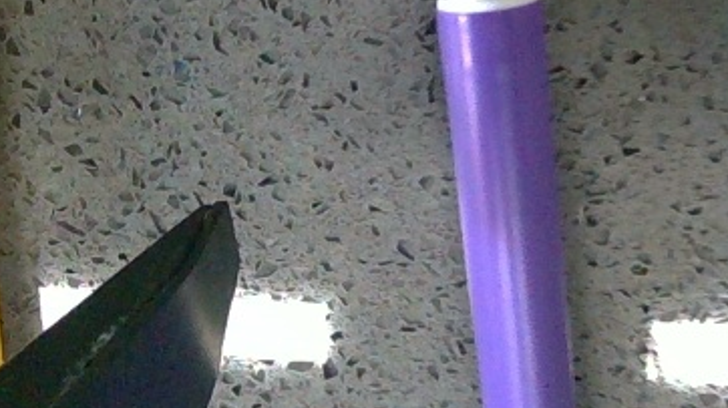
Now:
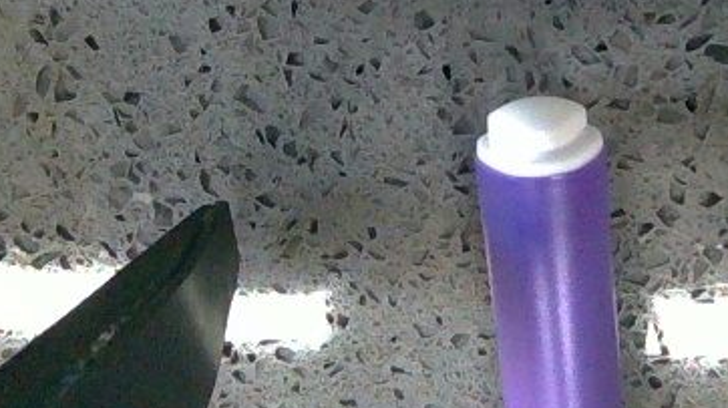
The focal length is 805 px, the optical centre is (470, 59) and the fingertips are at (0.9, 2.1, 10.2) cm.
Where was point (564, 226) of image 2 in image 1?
[505, 60]
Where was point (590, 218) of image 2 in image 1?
[526, 54]
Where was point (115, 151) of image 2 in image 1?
[144, 16]
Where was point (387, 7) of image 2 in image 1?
out of view
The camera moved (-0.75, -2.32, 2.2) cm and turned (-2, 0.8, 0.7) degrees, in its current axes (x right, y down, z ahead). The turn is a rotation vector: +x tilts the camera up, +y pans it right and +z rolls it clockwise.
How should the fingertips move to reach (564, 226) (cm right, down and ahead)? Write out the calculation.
Same point in image 1: (505, 60)
Lens distortion: small
With the camera's turn undone = (505, 60) rotated by (2, -0.8, -0.7) degrees = (494, 32)
Parallax in y = 32 - 226 = -194 px
Pixels from centre = 32 - 59 = -27 px
Depth = (focal length × move down - pixels from centre × move ahead) / parallax = (805 × (-2.32) - (-27) × 2.2) / (-194) = (-1867.6 - (-59.4)) / (-194) = -1808.2 / (-194) = 9.3 cm
Right of the camera = (x - centre x) × depth / focal length = (564 - 470) × 9.3 / 805 = 1.1 cm
Down from the camera = (y - centre y) × depth / focal length = (226 - 59) × 9.3 / 805 = 1.9 cm
Offset = (right, down, depth) - fingertips = (1.1, 1.9, 9.3) - (0.9, 2.1, 10.2) = (0.2, -0.2, -0.9) cm
Would the fingertips close on that exact spot? yes
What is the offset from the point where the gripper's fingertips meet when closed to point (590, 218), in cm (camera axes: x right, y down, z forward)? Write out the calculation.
Same point in image 1: (526, 54)
Lens distortion: small
With the camera's turn undone = (526, 54) rotated by (2, -0.8, -0.7) degrees = (515, 25)
Parallax in y = 25 - 218 = -193 px
Pixels from centre = 25 - 59 = -34 px
Depth = (focal length × move down - pixels from centre × move ahead) / parallax = (805 × (-2.32) - (-34) × 2.2) / (-193) = (-1867.6 - (-74.8)) / (-193) = -1792.8 / (-193) = 9.3 cm
Right of the camera = (x - centre x) × depth / focal length = (590 - 470) × 9.3 / 805 = 1.4 cm
Down from the camera = (y - centre y) × depth / focal length = (218 - 59) × 9.3 / 805 = 1.8 cm
Offset = (right, down, depth) - fingertips = (1.4, 1.8, 9.3) - (0.9, 2.1, 10.2) = (0.5, -0.3, -0.9) cm
Would the fingertips close on that exact spot? yes
